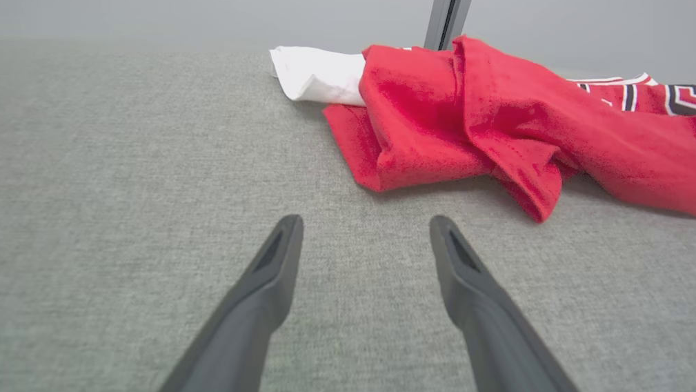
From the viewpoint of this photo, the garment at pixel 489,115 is 0.149 m away.
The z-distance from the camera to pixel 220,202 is 0.154 m.
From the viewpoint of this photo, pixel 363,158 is 0.170 m away.
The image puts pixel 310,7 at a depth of 0.566 m.
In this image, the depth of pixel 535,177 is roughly 0.145 m.
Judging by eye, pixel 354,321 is 0.118 m from the camera.
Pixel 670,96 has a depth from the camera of 0.206 m.
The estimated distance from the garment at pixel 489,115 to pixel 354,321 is 0.107 m.
